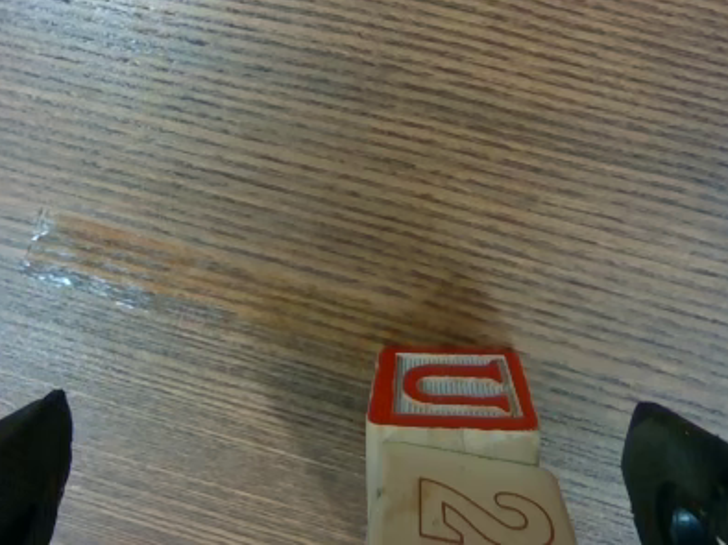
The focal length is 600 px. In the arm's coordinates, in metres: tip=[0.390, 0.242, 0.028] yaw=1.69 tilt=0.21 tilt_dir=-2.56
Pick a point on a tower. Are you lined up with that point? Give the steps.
Tower: at (449, 392)
Going straight down, the gripper lands at: (364, 329)
Offset right in the picture ≈ 0.018 m
Offset up in the picture ≈ -0.004 m
Picture right, in the arm's axes = (cos(yaw), sin(yaw)) = (cos(1.69), sin(1.69)) = (-0.119, 0.993)
Picture up, in the arm's axes = (-sin(yaw), cos(yaw)) = (-0.993, -0.119)
Move = offset right × picture right + offset up × picture up = 0.018 × (-0.119, 0.993) + (-0.004) × (-0.993, -0.119) = (0.002, 0.018) m
New position = tip + move = (0.390, 0.242) + (0.002, 0.018) = (0.392, 0.260) m
Length of the move = √(0.002² + 0.018²) = 0.018 m
Lined up (within 0.02 m)? 0.018 < 0.02, so yes
